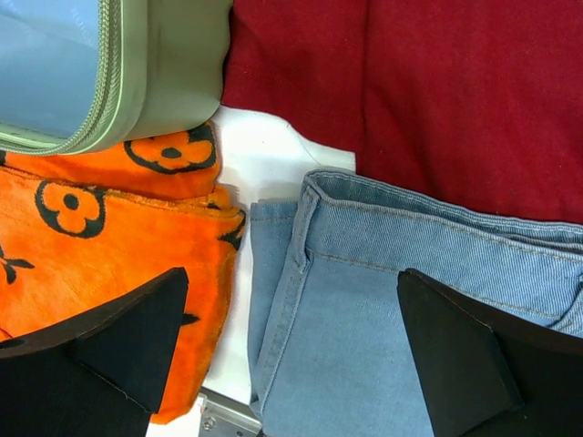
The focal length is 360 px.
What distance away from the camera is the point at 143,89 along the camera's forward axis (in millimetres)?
150

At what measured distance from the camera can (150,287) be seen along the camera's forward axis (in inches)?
4.68

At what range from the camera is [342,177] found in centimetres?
22.6

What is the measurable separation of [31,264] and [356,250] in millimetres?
253

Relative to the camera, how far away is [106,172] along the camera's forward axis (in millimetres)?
253

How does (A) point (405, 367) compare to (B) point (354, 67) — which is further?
(A) point (405, 367)

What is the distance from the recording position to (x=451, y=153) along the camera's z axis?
0.20 meters

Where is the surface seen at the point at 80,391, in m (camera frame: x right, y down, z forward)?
(-0.047, 0.036, 0.076)

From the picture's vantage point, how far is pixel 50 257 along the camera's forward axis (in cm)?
26.5

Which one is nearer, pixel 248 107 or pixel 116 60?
pixel 116 60

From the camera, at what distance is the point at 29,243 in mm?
263

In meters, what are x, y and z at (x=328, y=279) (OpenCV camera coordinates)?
(0.019, 0.036, 0.229)

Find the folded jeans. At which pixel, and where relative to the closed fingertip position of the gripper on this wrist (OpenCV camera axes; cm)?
(383, 309), offset (5.9, 3.6, 8.6)

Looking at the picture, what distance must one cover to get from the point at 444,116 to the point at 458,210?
0.171 ft

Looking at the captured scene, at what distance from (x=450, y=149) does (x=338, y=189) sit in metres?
0.07

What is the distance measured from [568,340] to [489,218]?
5.14 inches

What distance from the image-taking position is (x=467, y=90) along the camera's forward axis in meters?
0.18

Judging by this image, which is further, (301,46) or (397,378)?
(397,378)
